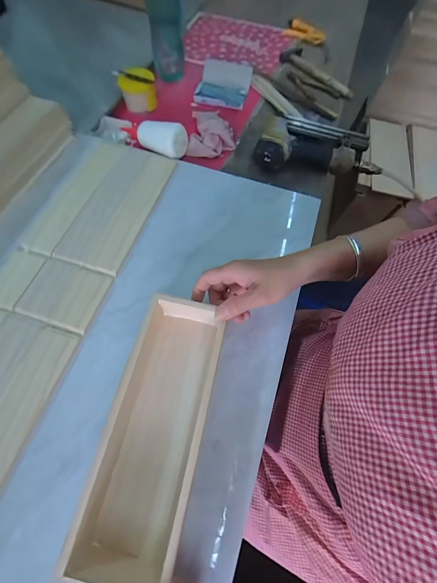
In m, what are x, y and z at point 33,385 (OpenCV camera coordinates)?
(-0.244, 0.124, 0.335)

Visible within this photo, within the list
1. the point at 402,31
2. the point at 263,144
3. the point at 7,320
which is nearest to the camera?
the point at 7,320

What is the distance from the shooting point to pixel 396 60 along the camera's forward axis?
2.058ft

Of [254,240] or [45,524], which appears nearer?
[45,524]

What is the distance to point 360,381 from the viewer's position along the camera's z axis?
18.1 centimetres

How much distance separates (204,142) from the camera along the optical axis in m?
0.539

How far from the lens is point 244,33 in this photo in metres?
0.795

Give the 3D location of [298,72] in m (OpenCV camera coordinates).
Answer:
(0.214, -0.588, 0.683)

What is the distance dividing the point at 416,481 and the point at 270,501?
28.5cm

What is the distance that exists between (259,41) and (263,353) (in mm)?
965

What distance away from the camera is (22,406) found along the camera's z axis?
12.78 inches

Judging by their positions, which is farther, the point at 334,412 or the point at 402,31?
the point at 402,31

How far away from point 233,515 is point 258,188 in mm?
506

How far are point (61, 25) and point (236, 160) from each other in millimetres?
785

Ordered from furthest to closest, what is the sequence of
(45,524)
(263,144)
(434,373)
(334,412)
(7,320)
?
(263,144), (7,320), (45,524), (334,412), (434,373)

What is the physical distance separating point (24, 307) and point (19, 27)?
3.154 ft

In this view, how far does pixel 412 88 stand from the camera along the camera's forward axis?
0.658 m

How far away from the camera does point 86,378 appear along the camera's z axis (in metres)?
0.339

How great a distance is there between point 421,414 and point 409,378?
0.066ft

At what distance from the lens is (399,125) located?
0.730m

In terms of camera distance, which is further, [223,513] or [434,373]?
[223,513]

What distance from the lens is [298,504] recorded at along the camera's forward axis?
12.84 inches

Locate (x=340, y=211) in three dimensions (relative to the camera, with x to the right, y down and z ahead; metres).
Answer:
(0.382, -0.250, 0.797)
